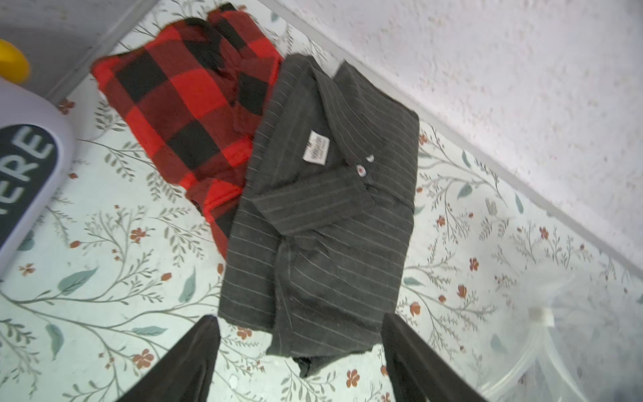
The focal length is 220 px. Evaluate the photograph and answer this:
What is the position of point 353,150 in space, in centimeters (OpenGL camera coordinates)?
(4.9, 4.7, -23.1)

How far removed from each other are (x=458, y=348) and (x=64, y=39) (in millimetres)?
557

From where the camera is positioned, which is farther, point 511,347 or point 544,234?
point 544,234

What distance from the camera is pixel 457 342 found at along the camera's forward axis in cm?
26.6

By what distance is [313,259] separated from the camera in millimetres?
203

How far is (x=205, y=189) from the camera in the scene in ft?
0.655

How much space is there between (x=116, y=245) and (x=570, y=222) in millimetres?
594

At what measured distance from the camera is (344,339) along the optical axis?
0.194m

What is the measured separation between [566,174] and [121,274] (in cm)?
57.2

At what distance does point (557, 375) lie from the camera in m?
0.286

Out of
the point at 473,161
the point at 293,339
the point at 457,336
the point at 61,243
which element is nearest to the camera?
the point at 293,339

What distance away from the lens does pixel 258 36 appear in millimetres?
266

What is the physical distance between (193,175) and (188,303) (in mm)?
116

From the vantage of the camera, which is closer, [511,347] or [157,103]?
[157,103]

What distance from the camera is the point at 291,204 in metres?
0.208

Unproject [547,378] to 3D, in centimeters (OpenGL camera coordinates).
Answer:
(30.5, -21.0, -28.2)

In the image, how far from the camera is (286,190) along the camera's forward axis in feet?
0.686

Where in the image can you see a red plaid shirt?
(180,105)
